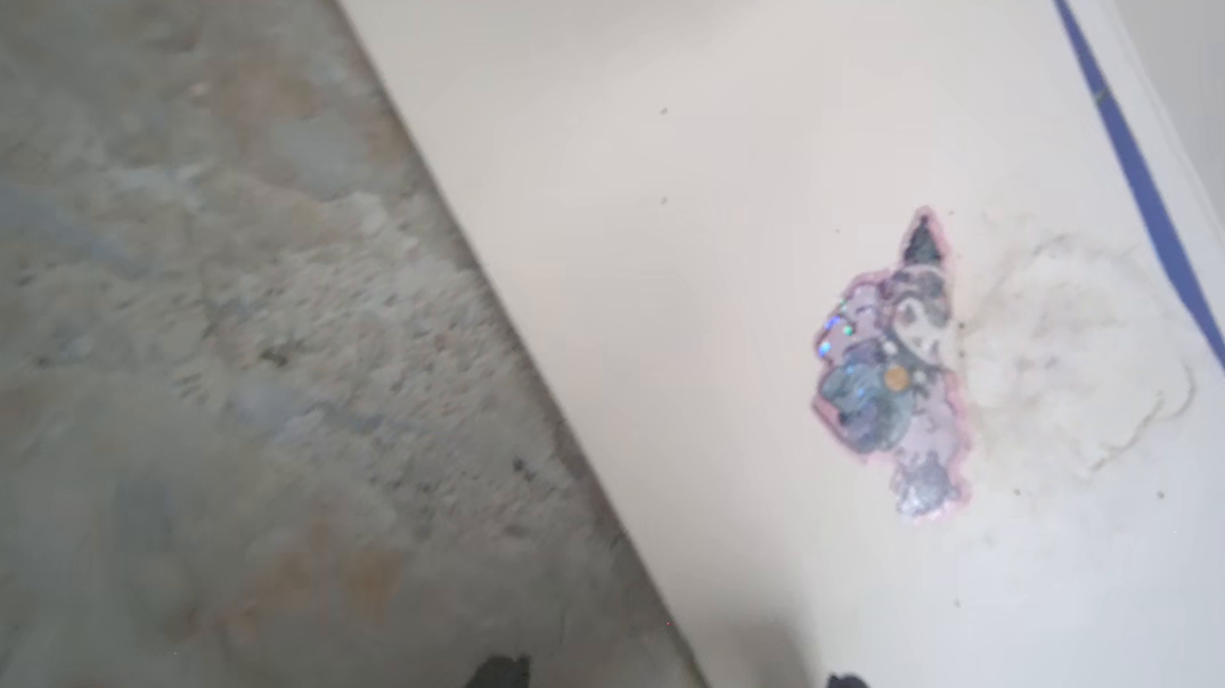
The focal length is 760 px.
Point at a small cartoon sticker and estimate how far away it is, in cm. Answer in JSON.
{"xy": [890, 388], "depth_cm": 11.1}
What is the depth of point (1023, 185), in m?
0.119
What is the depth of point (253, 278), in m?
0.095
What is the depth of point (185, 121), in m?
0.095
